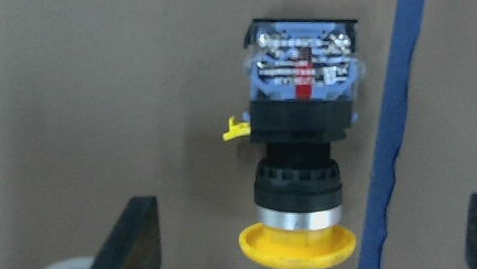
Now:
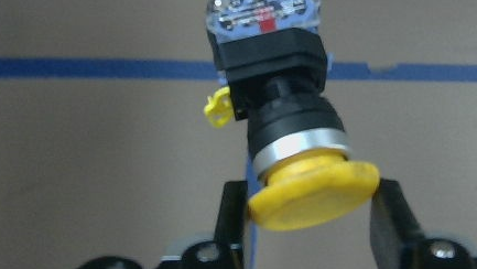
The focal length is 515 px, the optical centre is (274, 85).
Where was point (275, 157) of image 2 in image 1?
moved
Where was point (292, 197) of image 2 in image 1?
moved
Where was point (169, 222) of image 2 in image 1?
out of view
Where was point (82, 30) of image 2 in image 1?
out of view
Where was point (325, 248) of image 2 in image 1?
out of view
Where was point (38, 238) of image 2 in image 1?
out of view
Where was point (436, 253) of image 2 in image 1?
on the gripper
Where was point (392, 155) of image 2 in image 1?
out of view
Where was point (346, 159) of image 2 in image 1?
moved
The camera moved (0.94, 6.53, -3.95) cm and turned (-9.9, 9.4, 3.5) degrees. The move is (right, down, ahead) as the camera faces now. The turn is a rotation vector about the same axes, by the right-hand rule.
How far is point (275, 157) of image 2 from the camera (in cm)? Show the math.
Same point in image 1: it moved, so can't triangulate
Depth ≈ 13.7 cm
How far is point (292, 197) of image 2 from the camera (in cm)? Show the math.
Same point in image 1: it moved, so can't triangulate
Depth ≈ 13.3 cm
